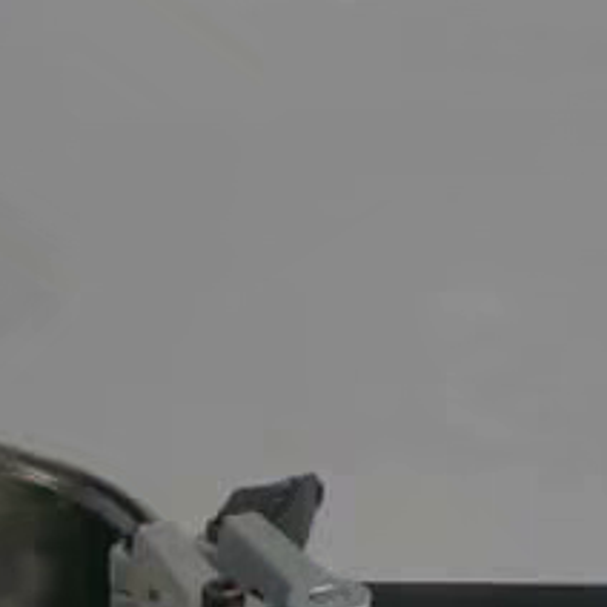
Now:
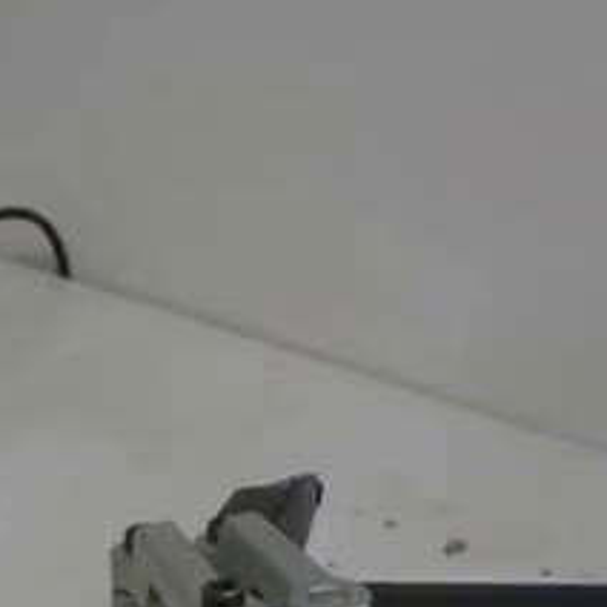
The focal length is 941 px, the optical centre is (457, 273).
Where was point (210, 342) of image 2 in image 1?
out of view
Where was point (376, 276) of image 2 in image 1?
out of view
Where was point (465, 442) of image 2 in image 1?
out of view
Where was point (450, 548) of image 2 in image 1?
out of view
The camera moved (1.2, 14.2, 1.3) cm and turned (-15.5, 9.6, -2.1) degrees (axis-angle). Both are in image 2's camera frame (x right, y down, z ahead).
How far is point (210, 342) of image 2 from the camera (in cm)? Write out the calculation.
Match in image 1: out of view, so can't triangulate
Depth by eye ≈ 55.1 cm
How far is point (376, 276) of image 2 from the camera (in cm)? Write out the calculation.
Match in image 1: out of view, so can't triangulate
Depth by eye ≈ 54.1 cm
